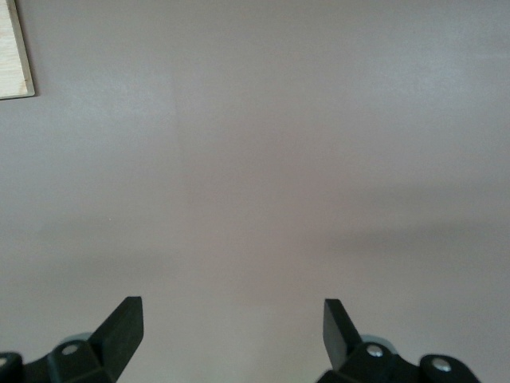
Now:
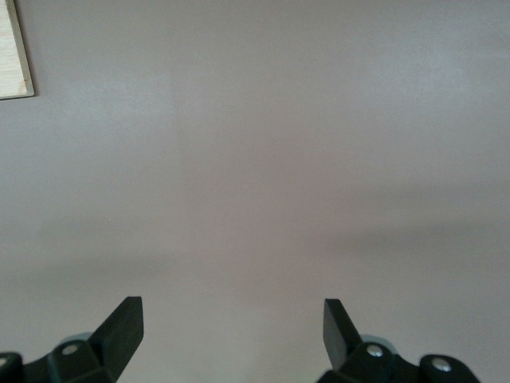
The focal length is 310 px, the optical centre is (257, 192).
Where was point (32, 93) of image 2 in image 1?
[32, 93]
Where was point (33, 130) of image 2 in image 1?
[33, 130]
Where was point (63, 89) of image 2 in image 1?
[64, 89]
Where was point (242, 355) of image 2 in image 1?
[242, 355]
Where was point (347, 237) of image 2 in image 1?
[348, 237]
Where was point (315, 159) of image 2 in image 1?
[315, 160]
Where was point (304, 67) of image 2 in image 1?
[305, 67]
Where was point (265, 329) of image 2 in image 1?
[266, 330]
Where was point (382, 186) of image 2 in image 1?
[383, 186]
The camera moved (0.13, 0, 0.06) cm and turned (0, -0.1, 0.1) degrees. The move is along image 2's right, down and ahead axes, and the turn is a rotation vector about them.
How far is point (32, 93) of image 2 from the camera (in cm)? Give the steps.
Same point in image 1: (32, 93)
Lens distortion: small
Corrected for the turn = (32, 93) rotated by (0, 0.1, -0.1) degrees = (33, 94)
Shift in x = 33 - 32 = 1 px, too small to triangulate
Depth by eye: about 50.1 cm
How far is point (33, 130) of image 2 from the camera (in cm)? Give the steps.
Same point in image 1: (33, 130)
Lens distortion: small
Corrected for the turn = (33, 130) rotated by (0, 0.1, -0.1) degrees = (34, 130)
Shift in x = 34 - 33 = 1 px, too small to triangulate
Depth by eye: about 51.9 cm
